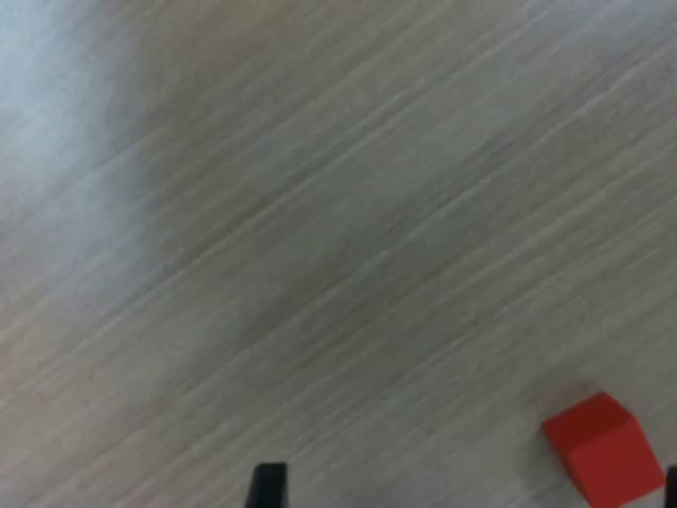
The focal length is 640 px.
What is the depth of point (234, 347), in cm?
23.2
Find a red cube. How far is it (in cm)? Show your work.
Pixel: (598, 439)
Opposite edges: (568, 471), (642, 433)
Size in pixels = sqrt((642 - 568)^2 + (471 - 433)^2) = 83 px
Actual size ≈ 2.7 cm
Depth = focal length * actual size / size in pixels = 640 * 2.7 / 83 = 20.8 cm
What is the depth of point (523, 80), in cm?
22.2
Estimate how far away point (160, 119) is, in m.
0.22
